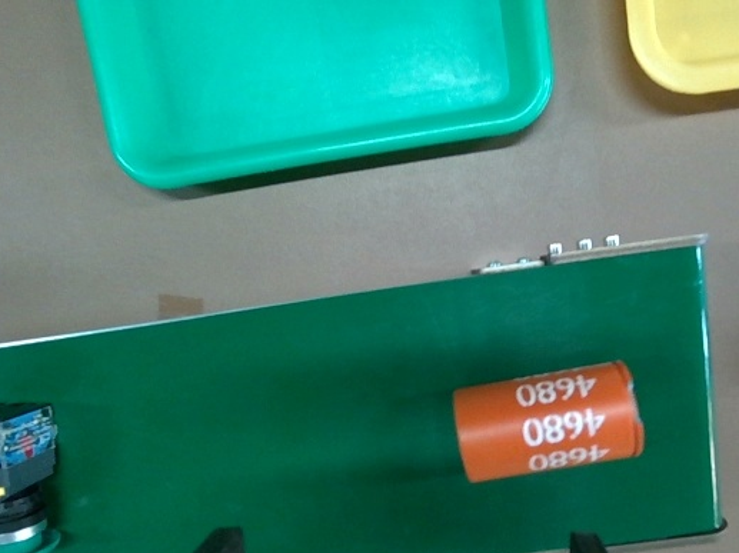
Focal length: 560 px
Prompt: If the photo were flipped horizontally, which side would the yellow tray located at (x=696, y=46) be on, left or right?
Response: Left

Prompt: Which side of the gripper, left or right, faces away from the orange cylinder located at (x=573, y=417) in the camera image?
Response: Left

